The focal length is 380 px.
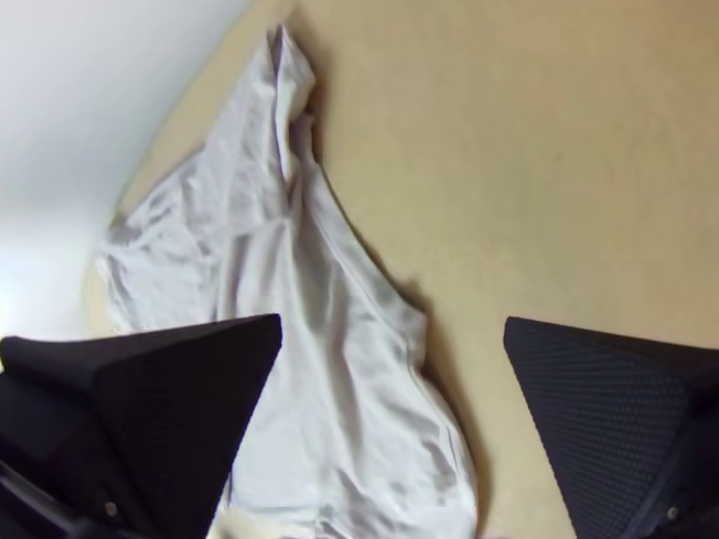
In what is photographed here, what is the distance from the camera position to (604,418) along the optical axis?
59 mm

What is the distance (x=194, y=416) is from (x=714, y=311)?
258 mm

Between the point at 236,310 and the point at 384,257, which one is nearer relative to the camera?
the point at 384,257

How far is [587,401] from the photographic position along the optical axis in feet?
0.218

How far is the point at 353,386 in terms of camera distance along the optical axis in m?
0.307

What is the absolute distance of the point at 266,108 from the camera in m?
0.317

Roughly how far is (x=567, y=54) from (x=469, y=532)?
38.1 centimetres

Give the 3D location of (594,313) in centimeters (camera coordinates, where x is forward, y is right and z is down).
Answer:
(19.8, 14.2, 3.0)

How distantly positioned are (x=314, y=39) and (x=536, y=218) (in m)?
0.231

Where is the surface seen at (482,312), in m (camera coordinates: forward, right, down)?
(0.239, 0.080, 0.029)

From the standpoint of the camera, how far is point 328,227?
0.296 metres

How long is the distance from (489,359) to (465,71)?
0.194m

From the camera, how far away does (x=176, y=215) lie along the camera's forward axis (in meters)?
0.424

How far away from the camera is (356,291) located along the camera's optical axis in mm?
290

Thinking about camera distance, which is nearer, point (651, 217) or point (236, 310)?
point (651, 217)

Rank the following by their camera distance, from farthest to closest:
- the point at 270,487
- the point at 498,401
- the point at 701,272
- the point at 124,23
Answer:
the point at 270,487, the point at 124,23, the point at 498,401, the point at 701,272

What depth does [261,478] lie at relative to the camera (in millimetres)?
419

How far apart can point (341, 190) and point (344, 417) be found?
0.195 metres

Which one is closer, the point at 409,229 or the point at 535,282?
the point at 535,282

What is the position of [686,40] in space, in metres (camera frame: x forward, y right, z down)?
(0.130, 0.196, -0.134)

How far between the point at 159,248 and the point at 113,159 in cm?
16.8

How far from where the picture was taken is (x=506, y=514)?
0.813 feet

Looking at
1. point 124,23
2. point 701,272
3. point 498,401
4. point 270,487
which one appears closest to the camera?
point 701,272
